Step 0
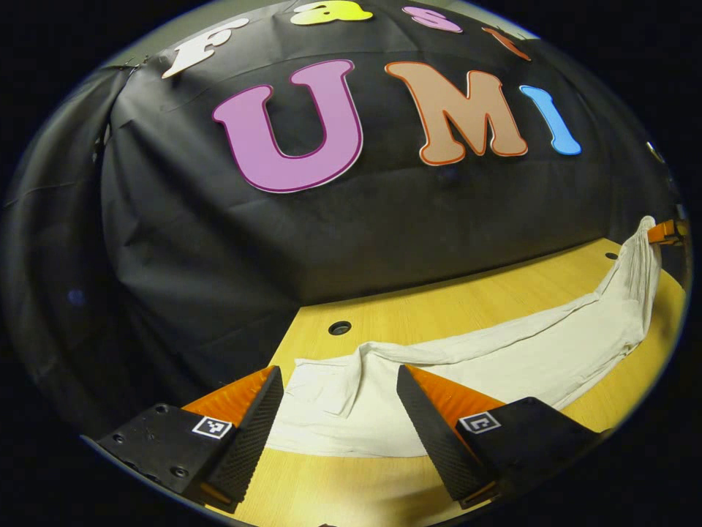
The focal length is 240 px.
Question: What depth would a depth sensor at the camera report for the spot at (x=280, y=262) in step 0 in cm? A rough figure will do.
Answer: 55 cm, roughly.

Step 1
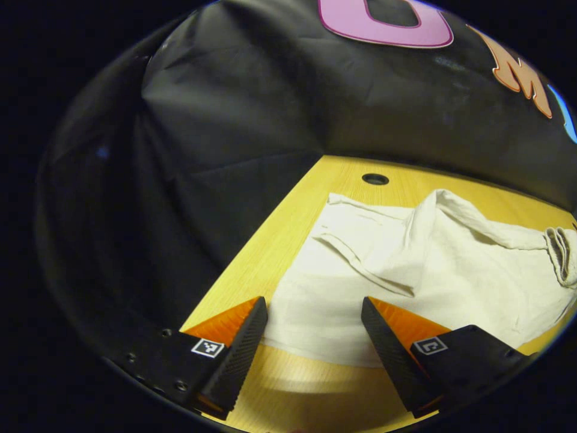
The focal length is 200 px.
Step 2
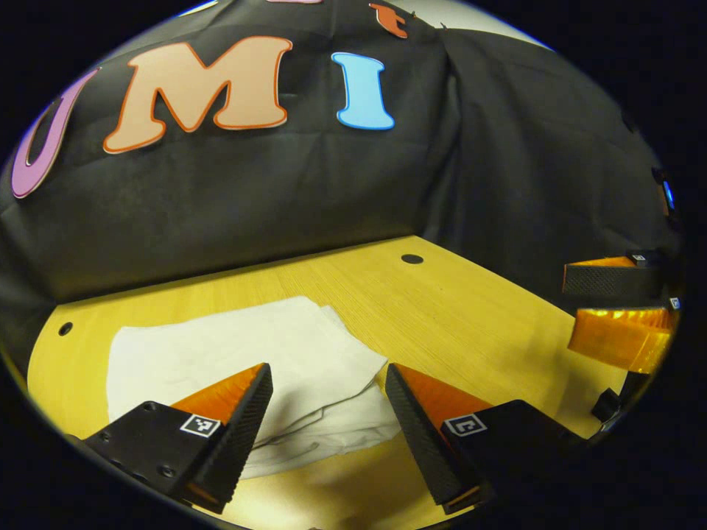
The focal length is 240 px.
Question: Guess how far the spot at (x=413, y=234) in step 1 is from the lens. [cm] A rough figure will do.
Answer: It's about 17 cm away.

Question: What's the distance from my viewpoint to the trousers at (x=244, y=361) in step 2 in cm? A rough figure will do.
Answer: Roughly 24 cm.

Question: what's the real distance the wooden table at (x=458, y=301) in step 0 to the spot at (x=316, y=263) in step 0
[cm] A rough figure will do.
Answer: It comes to 35 cm.

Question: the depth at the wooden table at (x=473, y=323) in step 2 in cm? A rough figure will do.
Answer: Depth: 34 cm.

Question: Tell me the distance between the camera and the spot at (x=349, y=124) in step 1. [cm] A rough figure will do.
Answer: The camera is 38 cm from the spot at (x=349, y=124) in step 1.

